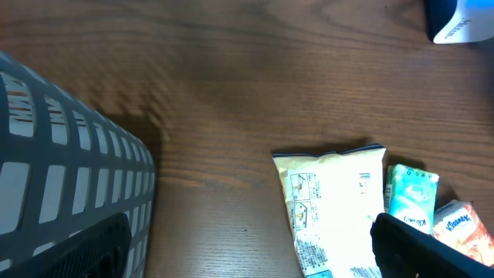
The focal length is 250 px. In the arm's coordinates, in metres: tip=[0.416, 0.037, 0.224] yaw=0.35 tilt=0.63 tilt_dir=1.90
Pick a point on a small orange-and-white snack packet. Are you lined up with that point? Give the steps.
Small orange-and-white snack packet: at (460, 231)
Going straight down, the gripper lands at: (244, 196)
Offset right in the image ≈ 0.253 m
Offset up in the image ≈ -0.036 m
Image right, in the arm's axes = (cos(yaw), sin(yaw)) = (cos(0.35), sin(0.35)) = (0.939, 0.343)
Image up, in the arm's axes = (-sin(yaw), cos(yaw)) = (-0.343, 0.939)
Move = offset right × image right + offset up × image up = 0.253 × (0.939, 0.343) + (-0.036) × (-0.343, 0.939) = (0.250, 0.053) m
New position = tip + move = (0.416, 0.037) + (0.250, 0.053) = (0.666, 0.090) m
Length of the move = √(0.250² + 0.053²) = 0.256 m
Lined up (within 0.02 m)? 0.256 ≥ 0.02, so no
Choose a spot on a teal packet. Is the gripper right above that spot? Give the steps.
Teal packet: at (412, 182)
Going straight down, the gripper lands at: (244, 196)
Offset right in the image ≈ 0.200 m
Offset up in the image ≈ 0.019 m
Image right, in the arm's axes = (cos(yaw), sin(yaw)) = (cos(0.35), sin(0.35)) = (0.939, 0.343)
Image up, in the arm's axes = (-sin(yaw), cos(yaw)) = (-0.343, 0.939)
Move = offset right × image right + offset up × image up = 0.200 × (0.939, 0.343) + 0.019 × (-0.343, 0.939) = (0.181, 0.086) m
New position = tip + move = (0.416, 0.037) + (0.181, 0.086) = (0.597, 0.123) m
Length of the move = √(0.181² + 0.086²) = 0.200 m
Lined up (within 0.02 m)? 0.200 ≥ 0.02, so no
